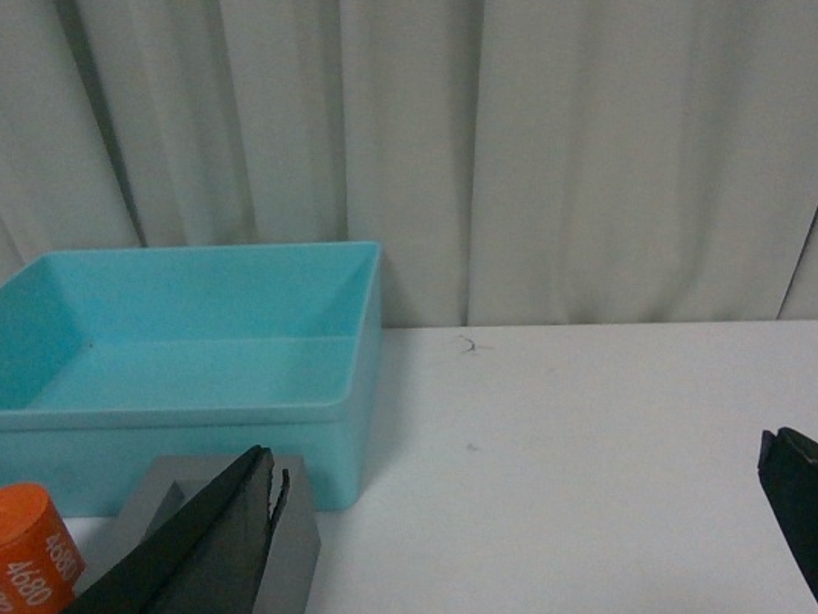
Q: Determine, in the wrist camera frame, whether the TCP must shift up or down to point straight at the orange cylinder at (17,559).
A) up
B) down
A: B) down
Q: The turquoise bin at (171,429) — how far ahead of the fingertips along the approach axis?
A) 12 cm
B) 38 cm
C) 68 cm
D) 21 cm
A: D) 21 cm
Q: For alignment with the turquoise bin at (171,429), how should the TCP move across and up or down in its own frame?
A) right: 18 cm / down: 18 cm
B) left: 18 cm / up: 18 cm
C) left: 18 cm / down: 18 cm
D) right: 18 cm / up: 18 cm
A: C) left: 18 cm / down: 18 cm
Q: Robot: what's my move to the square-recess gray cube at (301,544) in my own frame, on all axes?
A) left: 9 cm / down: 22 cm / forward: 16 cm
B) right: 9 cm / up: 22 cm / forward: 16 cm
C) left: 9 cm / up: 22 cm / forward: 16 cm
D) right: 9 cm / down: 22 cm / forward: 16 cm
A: A) left: 9 cm / down: 22 cm / forward: 16 cm
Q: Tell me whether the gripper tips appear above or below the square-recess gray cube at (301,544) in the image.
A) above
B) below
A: A) above
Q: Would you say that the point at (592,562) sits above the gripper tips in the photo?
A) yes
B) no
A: B) no
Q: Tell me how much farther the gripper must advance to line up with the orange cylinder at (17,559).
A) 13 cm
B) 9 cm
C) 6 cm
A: A) 13 cm
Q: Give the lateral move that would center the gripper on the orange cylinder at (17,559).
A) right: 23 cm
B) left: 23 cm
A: B) left: 23 cm
